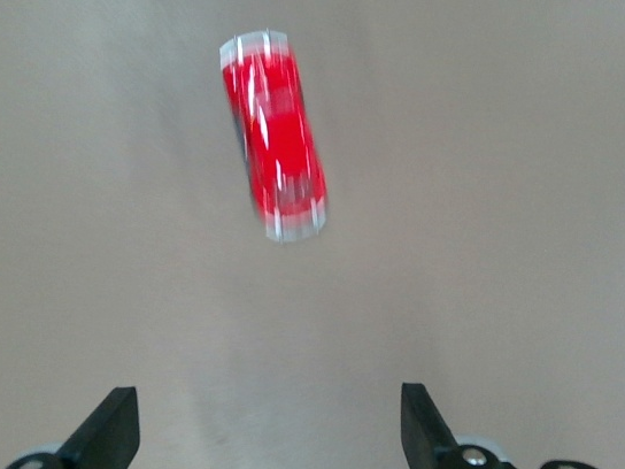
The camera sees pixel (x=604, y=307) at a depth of 0.337 metres.
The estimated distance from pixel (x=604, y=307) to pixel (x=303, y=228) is 0.236 metres.
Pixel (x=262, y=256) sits 0.290 metres from the camera.
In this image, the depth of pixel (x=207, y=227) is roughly 0.282 metres.
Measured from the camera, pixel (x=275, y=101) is 0.255 metres away.
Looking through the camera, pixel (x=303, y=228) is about 0.293 metres away.
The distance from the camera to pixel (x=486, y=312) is 0.321 metres.
